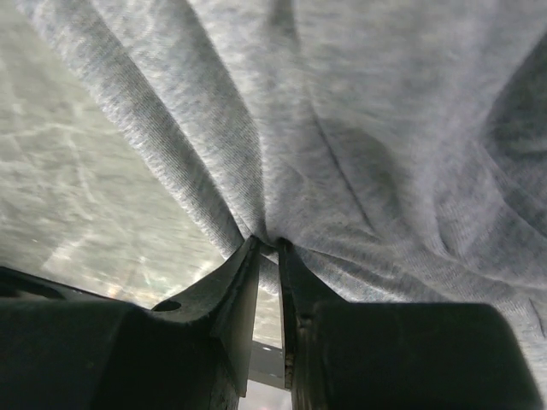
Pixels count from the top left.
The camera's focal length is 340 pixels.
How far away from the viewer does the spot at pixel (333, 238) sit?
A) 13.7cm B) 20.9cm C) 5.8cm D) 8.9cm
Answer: A) 13.7cm
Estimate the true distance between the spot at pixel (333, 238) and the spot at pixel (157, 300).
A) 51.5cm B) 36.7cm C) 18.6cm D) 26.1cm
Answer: C) 18.6cm
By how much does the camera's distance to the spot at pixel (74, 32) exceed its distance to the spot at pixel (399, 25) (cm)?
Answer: 2.2cm
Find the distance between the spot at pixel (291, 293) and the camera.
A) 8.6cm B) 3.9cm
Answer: A) 8.6cm
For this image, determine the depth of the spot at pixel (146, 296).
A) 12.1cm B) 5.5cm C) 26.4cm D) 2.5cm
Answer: C) 26.4cm
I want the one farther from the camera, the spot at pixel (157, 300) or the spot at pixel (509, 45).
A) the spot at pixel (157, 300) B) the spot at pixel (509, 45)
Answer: A) the spot at pixel (157, 300)
